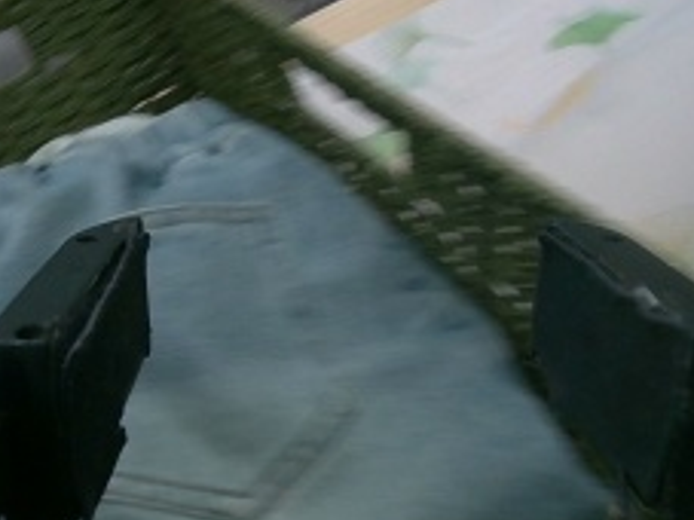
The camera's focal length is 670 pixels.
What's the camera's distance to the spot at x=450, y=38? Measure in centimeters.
44.5 cm.

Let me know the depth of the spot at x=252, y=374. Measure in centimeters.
I'd say 25.2 cm.

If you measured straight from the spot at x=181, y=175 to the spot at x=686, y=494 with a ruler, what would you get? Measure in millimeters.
Straight line: 265 mm.

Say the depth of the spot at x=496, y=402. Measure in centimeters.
23.6 cm, roughly.

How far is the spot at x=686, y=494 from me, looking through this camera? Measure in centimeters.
Roughly 7.8 cm.

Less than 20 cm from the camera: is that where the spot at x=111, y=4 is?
No

